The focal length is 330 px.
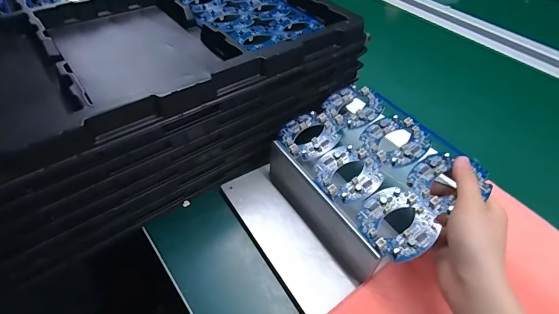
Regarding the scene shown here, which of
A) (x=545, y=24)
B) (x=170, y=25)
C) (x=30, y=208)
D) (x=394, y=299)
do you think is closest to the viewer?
(x=30, y=208)

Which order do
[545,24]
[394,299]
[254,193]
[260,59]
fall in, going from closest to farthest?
[394,299] < [260,59] < [254,193] < [545,24]

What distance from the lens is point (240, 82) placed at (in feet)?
1.14

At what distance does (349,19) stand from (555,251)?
1.205 feet

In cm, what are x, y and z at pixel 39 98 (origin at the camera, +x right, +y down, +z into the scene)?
(-23.4, -5.7, 31.9)

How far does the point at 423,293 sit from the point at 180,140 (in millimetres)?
285

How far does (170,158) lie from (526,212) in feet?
1.40

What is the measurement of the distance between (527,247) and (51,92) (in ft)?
1.83

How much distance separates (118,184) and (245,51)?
0.19 meters

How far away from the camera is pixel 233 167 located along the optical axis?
0.43 meters

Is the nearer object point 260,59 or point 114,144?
point 114,144

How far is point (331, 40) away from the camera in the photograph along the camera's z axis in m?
0.40

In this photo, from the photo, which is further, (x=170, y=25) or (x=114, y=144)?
(x=170, y=25)

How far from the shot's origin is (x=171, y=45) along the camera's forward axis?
0.42m

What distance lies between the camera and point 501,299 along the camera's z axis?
0.771ft

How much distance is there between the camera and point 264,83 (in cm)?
36.8

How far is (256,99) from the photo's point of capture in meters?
0.38

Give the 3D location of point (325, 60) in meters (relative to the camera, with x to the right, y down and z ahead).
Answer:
(0.059, -0.123, 0.418)

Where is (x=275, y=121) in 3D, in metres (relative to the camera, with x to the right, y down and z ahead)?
(-0.006, -0.047, 0.433)

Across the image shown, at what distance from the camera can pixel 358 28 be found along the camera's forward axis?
0.42 metres

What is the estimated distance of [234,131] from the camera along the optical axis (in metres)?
0.39

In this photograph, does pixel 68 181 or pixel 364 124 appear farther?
pixel 364 124

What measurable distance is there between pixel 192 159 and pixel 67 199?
124mm
